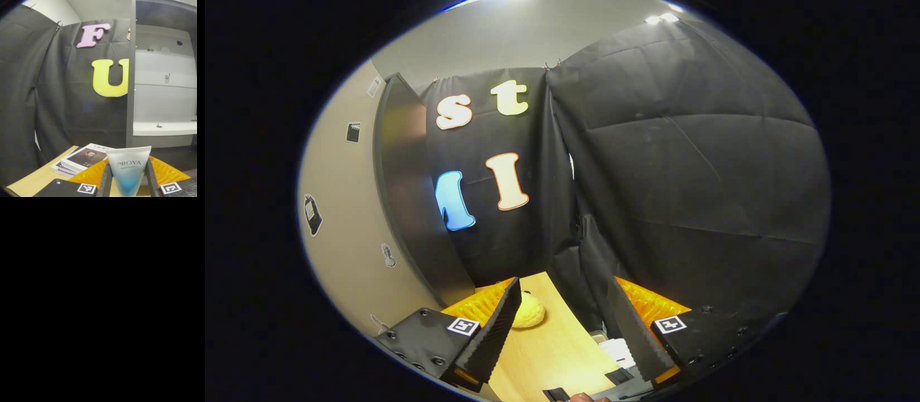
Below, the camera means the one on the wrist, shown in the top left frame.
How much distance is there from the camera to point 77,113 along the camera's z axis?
82.0 centimetres

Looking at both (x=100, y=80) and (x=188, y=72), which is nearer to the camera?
(x=188, y=72)

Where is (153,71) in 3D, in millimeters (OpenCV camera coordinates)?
(266, -162, 496)

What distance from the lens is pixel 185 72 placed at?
1.461ft

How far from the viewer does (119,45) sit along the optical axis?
822 millimetres

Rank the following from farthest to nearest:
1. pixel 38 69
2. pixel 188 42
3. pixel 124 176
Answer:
pixel 38 69 → pixel 188 42 → pixel 124 176

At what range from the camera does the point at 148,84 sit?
49.8 centimetres

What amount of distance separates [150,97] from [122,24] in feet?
2.937

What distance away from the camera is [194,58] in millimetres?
429

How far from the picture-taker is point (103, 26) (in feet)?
2.900

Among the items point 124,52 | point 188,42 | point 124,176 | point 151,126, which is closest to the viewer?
point 124,176

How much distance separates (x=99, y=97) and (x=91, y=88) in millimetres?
101

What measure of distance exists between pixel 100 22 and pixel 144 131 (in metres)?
1.186

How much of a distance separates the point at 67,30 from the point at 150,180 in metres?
1.336

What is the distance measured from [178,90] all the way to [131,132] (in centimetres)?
41.4

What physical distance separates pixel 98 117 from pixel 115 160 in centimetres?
67.4

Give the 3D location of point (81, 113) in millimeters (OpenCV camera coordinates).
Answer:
(-131, 121, 813)

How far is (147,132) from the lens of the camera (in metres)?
0.232

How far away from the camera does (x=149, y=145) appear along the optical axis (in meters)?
0.471

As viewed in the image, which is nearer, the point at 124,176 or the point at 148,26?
the point at 124,176

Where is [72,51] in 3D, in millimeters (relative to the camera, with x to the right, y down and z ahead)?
(-258, -472, 904)

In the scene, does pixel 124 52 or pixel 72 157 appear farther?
pixel 124 52

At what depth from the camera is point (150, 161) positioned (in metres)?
0.101
